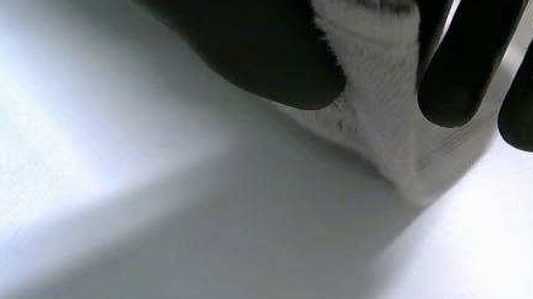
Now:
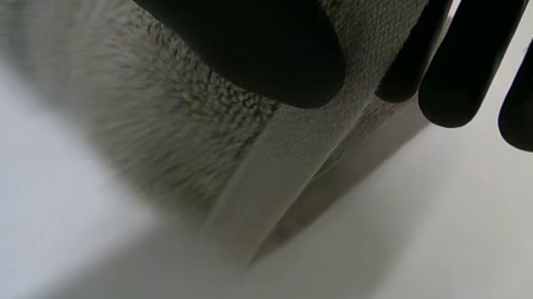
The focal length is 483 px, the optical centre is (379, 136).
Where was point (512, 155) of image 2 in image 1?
out of view
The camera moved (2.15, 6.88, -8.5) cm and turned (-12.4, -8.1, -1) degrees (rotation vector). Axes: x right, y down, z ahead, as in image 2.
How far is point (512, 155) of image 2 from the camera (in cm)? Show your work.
Match in image 1: out of view, so can't triangulate
Estimated depth ≈ 34.1 cm
